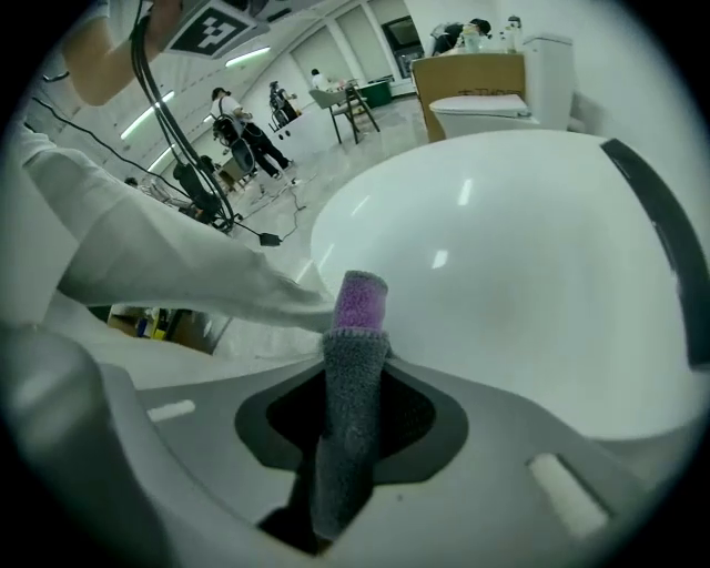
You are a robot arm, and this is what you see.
Input: How far does the camera sit from point (x=395, y=140)? I need it in feet. Digits only.
Output: 4.6
Input: please estimate depth for point (x=448, y=143)
I need it in feet. Digits only.
Output: 0.7
Input: If I drew a straight line from the cloth at (x=353, y=389) to point (x=331, y=176), how long would it be? I need it in feet. Digits only.
Output: 5.5
Input: How far would I have to move to get from point (x=297, y=141) to point (x=395, y=140) in a straight line? I need it in feet. Digits only.
Output: 5.4
Input: What's the straight distance from point (x=320, y=374) over to point (x=288, y=242)? I need it in feet. Digits only.
Output: 3.8
